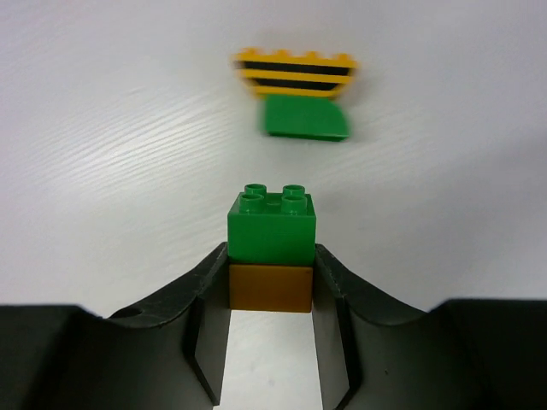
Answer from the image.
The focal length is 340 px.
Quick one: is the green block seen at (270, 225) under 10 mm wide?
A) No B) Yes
A
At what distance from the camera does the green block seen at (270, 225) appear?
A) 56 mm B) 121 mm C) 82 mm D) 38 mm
B
